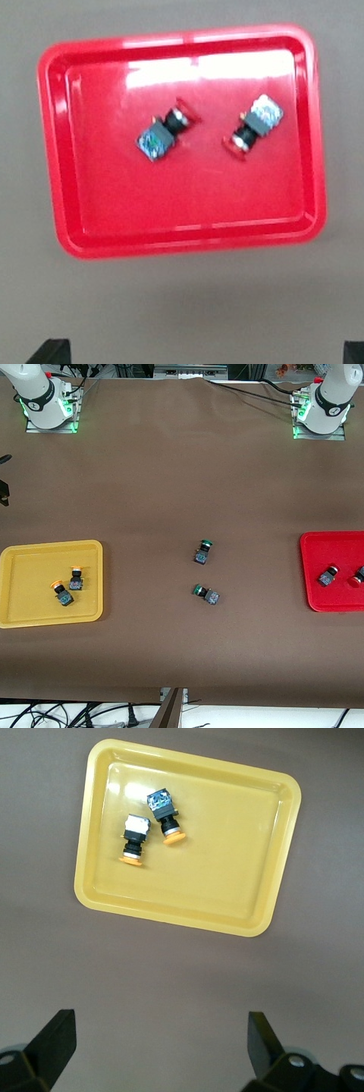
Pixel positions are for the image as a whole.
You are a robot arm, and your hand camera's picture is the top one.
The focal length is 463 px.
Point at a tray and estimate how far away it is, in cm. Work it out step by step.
Location: (90, 206)
Opposite edges: (47, 153), (321, 131)
Size in pixels = √((321 − 47)² + (153 − 131)²) = 275 px
Physical size ≈ 33.1 cm
Depth = focal length × physical size / size in pixels = 463 × 33.1 / 275 = 55.7 cm
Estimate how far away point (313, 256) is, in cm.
59.5
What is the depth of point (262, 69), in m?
0.571
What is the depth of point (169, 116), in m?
0.544
